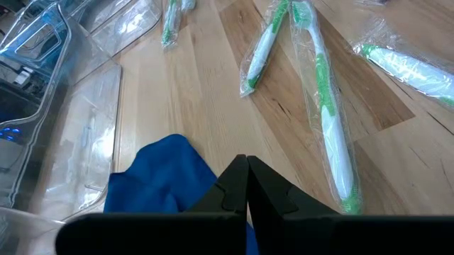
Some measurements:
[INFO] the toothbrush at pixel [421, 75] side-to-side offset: 4.1 inches right
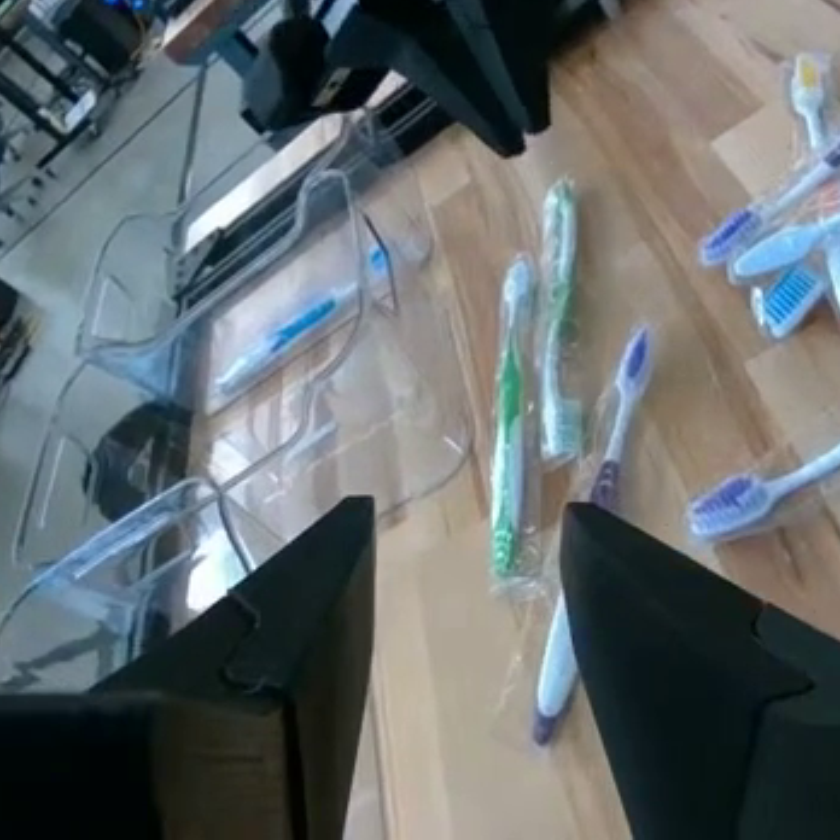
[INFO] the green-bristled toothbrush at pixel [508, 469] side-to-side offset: 1.5 inches right
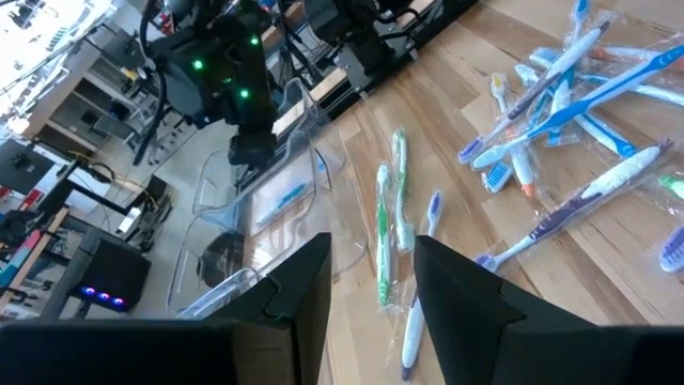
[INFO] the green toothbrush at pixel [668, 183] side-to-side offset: 8.4 inches right
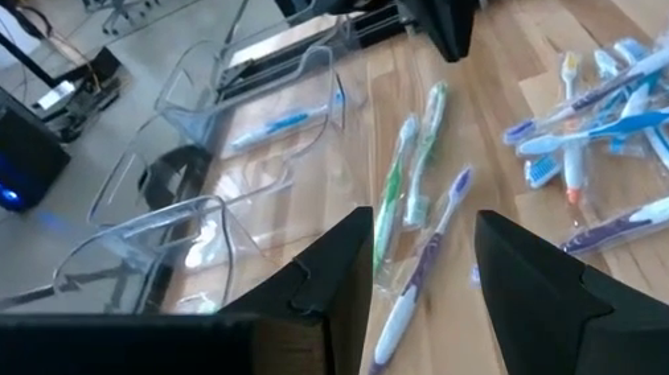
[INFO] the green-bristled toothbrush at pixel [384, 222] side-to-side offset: 0.6 inches left
